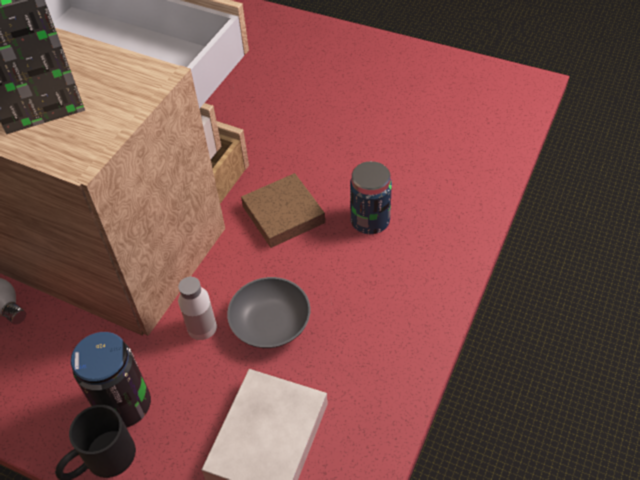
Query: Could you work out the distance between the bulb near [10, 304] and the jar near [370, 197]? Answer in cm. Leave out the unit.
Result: 56.3
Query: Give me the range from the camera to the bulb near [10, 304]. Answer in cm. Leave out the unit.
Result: 116.7
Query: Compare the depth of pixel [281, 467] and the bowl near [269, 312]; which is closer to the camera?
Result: pixel [281, 467]
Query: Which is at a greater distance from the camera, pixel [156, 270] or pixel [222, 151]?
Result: pixel [222, 151]
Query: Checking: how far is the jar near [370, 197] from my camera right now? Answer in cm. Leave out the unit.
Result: 119.6
